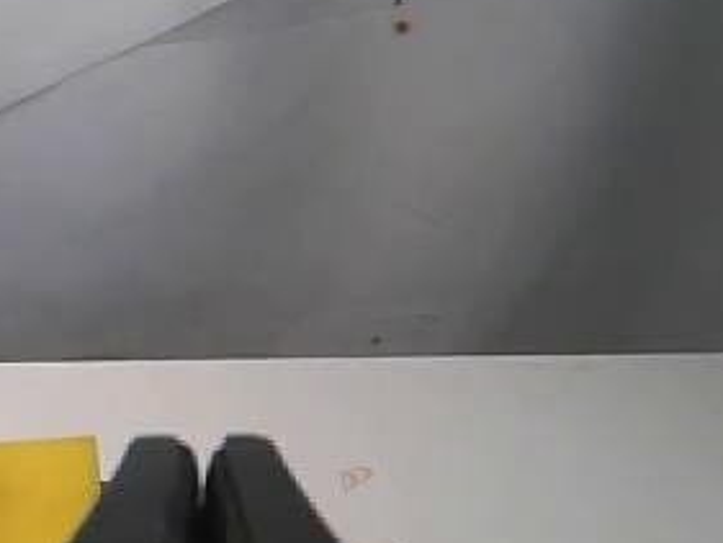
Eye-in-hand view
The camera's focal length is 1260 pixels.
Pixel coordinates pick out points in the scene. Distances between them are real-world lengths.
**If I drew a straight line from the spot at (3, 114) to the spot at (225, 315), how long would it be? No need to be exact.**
219 mm

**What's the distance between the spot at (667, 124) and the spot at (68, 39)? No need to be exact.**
420 mm

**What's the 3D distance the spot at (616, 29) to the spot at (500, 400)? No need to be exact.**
332 mm

